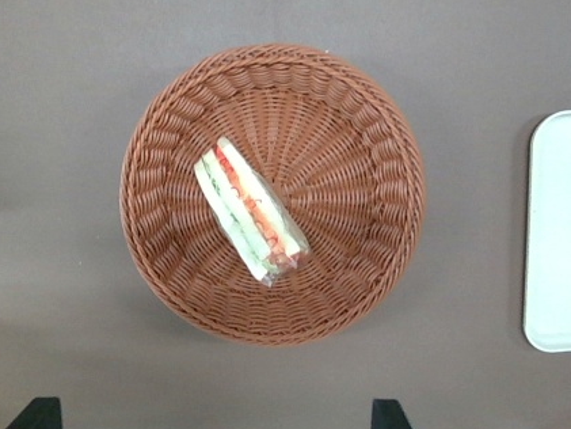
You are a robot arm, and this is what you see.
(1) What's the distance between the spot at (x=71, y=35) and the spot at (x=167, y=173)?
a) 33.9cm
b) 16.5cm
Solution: b
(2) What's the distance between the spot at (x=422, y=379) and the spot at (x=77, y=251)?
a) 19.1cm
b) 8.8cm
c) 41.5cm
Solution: c
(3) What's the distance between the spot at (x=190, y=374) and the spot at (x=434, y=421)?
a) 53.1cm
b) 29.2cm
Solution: b
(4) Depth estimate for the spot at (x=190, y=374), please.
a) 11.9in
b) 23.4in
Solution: b
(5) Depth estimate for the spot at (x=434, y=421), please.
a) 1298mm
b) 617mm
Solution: b
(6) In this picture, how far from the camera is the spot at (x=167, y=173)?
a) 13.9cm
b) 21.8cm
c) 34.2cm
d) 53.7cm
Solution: d
